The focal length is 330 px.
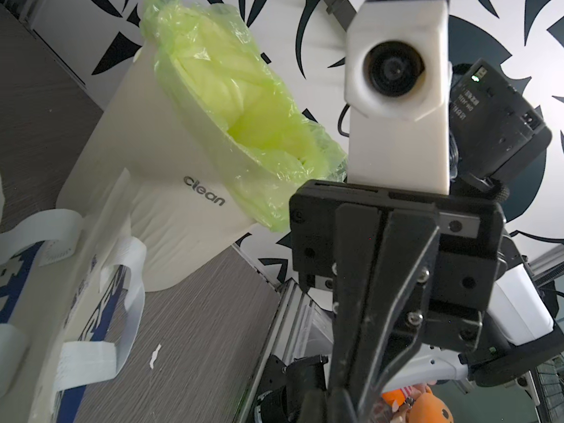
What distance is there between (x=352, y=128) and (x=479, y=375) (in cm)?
38.8

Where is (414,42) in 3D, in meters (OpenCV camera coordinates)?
(0.043, -0.051, 0.103)

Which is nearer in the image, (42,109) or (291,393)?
(291,393)

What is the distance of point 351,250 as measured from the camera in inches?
4.68

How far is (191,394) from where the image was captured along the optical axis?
18.93 inches

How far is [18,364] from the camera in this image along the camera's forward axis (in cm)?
18.8

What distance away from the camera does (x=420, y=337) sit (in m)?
0.141

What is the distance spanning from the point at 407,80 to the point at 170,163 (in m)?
0.297

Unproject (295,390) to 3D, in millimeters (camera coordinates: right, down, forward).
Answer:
(22, 237, 456)

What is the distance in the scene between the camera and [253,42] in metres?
0.477

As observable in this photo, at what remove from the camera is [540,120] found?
174 millimetres

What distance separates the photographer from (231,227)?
0.426m

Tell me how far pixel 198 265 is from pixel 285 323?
0.894 ft

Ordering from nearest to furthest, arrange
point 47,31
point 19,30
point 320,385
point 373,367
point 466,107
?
point 373,367 → point 466,107 → point 320,385 → point 19,30 → point 47,31

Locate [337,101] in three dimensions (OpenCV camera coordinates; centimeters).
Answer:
(10.8, -19.1, 61.5)

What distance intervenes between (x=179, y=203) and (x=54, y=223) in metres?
0.148

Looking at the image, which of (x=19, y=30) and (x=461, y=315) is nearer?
(x=461, y=315)

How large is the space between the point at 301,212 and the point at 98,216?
0.535 feet

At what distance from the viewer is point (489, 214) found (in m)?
0.131

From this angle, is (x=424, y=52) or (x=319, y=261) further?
(x=319, y=261)

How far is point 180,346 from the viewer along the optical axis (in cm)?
51.2

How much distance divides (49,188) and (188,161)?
0.920ft

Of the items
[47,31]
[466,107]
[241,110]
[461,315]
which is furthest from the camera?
[47,31]
